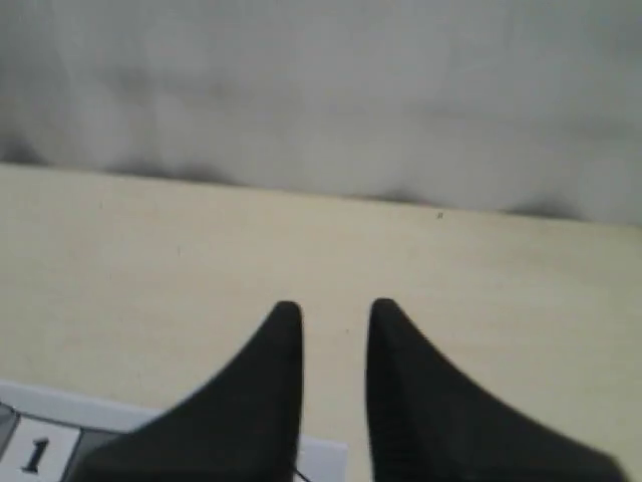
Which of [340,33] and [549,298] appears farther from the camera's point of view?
[549,298]

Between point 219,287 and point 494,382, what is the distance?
0.830 feet

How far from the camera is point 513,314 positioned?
46.6 centimetres

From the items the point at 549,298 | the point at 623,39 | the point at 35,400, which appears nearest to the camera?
the point at 35,400

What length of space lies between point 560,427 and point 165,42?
456 millimetres

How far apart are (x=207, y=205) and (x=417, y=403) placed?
0.472 metres

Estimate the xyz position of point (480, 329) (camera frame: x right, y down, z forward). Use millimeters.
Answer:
(147, 100, 452)

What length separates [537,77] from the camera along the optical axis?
44.2 centimetres

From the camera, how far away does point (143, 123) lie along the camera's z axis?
1.630 ft

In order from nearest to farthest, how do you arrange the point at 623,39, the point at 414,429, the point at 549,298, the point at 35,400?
the point at 414,429, the point at 35,400, the point at 623,39, the point at 549,298

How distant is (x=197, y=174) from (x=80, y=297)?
0.576 feet

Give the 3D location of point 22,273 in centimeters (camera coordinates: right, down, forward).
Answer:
(-26.7, 4.8, 44.8)

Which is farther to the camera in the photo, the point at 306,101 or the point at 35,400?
the point at 306,101

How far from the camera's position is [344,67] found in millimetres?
441

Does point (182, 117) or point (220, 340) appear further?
point (182, 117)

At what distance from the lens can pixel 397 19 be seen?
407 mm

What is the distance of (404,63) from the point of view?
1.431ft

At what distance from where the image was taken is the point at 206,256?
1.569 feet

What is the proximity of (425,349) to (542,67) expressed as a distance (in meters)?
0.415

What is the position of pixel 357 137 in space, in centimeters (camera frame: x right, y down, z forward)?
(3.8, -8.3, 49.7)

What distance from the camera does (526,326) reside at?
0.458 m

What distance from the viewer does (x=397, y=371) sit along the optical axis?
0.083m

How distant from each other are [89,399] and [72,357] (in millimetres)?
40
